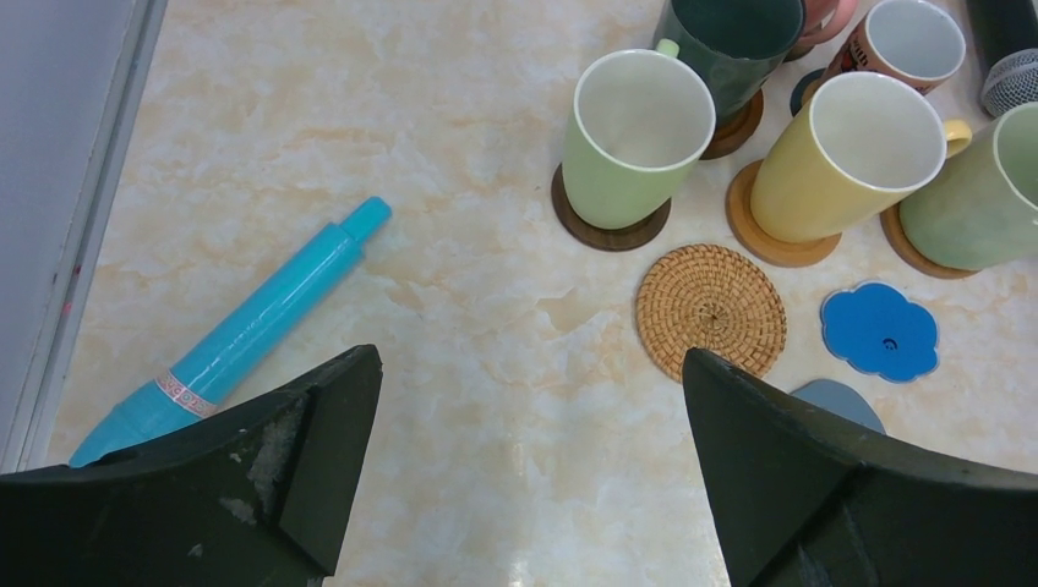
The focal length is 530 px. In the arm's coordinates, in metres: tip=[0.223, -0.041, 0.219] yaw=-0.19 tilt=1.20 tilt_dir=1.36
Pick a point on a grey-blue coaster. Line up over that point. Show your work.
Grey-blue coaster: at (823, 391)
Spot straight below the gripper: (507, 424)
Error right in the picture ≈ 0.218 m
Error up in the picture ≈ 0.025 m
Picture right, in the arm's axes = (cos(yaw), sin(yaw)) = (cos(-0.19), sin(-0.19)) = (0.982, -0.189)
Picture up, in the arm's axes = (-sin(yaw), cos(yaw)) = (0.189, 0.982)
Move = error right × picture right + error up × picture up = 0.218 × (0.982, -0.189) + 0.025 × (0.189, 0.982) = (0.219, -0.017) m
Goal = tip + move = (0.223, -0.041) + (0.219, -0.017) = (0.442, -0.058) m
Distance to move = √(0.219² + (-0.017)²) = 0.220 m
Lined up before the move (within 0.02 m)? 0.220 ≥ 0.02, so no
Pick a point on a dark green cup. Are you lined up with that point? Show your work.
Dark green cup: at (737, 36)
Spot straight below the gripper: (507, 424)
Error right in the picture ≈ 0.159 m
Error up in the picture ≈ 0.270 m
Picture right, in the arm's axes = (cos(yaw), sin(yaw)) = (cos(-0.19), sin(-0.19)) = (0.982, -0.189)
Picture up, in the arm's axes = (-sin(yaw), cos(yaw)) = (0.189, 0.982)
Move = error right × picture right + error up × picture up = 0.159 × (0.982, -0.189) + 0.270 × (0.189, 0.982) = (0.207, 0.235) m
Goal = tip + move = (0.223, -0.041) + (0.207, 0.235) = (0.430, 0.194) m
Distance to move = √(0.207² + 0.235²) = 0.313 m
Lined up (within 0.02 m)? 0.313 ≥ 0.02, so no
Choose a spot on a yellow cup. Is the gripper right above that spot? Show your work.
Yellow cup: at (867, 143)
Spot straight below the gripper: (507, 424)
Error right in the picture ≈ 0.227 m
Error up in the picture ≈ 0.173 m
Picture right, in the arm's axes = (cos(yaw), sin(yaw)) = (cos(-0.19), sin(-0.19)) = (0.982, -0.189)
Picture up, in the arm's axes = (-sin(yaw), cos(yaw)) = (0.189, 0.982)
Move = error right × picture right + error up × picture up = 0.227 × (0.982, -0.189) + 0.173 × (0.189, 0.982) = (0.256, 0.127) m
Goal = tip + move = (0.223, -0.041) + (0.256, 0.127) = (0.479, 0.086) m
Distance to move = √(0.256² + 0.127²) = 0.286 m
Lined up (within 0.02 m)? 0.286 ≥ 0.02, so no
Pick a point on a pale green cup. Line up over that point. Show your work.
Pale green cup: at (639, 131)
Spot straight below the gripper: (507, 424)
Error right in the picture ≈ 0.085 m
Error up in the picture ≈ 0.192 m
Picture right, in the arm's axes = (cos(yaw), sin(yaw)) = (cos(-0.19), sin(-0.19)) = (0.982, -0.189)
Picture up, in the arm's axes = (-sin(yaw), cos(yaw)) = (0.189, 0.982)
Move = error right × picture right + error up × picture up = 0.085 × (0.982, -0.189) + 0.192 × (0.189, 0.982) = (0.120, 0.172) m
Goal = tip + move = (0.223, -0.041) + (0.120, 0.172) = (0.343, 0.131) m
Distance to move = √(0.120² + 0.172²) = 0.210 m
Lined up before the move (within 0.02 m)? 0.210 ≥ 0.02, so no
